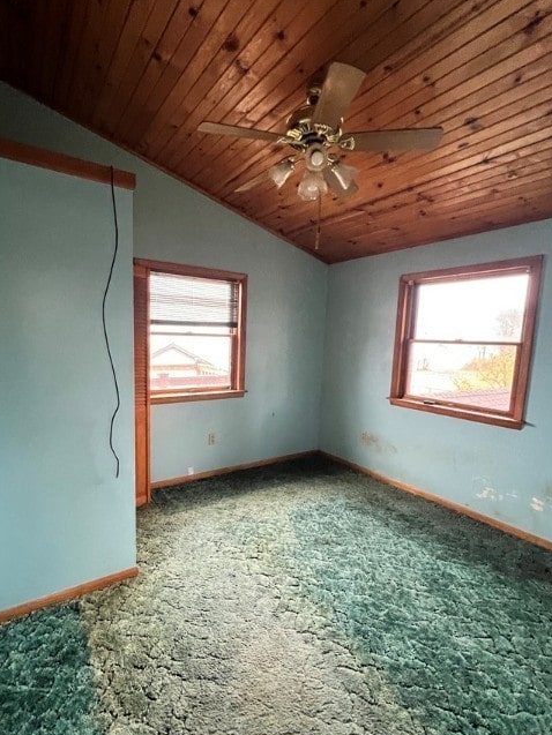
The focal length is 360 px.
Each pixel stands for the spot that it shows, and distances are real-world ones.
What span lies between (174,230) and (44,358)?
201 cm

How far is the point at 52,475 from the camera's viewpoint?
74.1 inches

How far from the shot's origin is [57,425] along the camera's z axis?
1.88 m

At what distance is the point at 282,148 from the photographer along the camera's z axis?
260 centimetres

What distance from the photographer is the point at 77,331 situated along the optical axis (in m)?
1.90

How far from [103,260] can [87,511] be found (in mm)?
1413

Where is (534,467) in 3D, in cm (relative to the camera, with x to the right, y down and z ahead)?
(195, 77, 282)

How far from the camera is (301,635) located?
179 centimetres

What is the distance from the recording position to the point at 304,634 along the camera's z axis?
1.80 metres

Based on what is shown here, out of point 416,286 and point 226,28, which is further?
point 416,286

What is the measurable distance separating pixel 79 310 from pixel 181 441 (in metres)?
1.98

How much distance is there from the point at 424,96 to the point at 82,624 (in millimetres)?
3266

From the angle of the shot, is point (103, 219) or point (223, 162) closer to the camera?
point (103, 219)

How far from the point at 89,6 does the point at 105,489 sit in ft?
8.26

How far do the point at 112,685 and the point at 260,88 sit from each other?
307 cm

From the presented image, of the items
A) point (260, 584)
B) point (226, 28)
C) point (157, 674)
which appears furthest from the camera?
point (260, 584)

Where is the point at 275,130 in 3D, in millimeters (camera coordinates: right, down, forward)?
(-11, -1539, 2447)

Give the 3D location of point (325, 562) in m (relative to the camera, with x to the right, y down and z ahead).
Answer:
(0.32, 1.32, 2.40)

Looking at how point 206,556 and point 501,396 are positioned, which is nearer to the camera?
point 206,556

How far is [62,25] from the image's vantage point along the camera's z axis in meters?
2.00

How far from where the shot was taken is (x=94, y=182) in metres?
1.89

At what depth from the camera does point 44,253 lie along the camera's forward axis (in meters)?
1.79

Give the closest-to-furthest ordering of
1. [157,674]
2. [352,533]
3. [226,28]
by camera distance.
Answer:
[157,674] < [226,28] < [352,533]
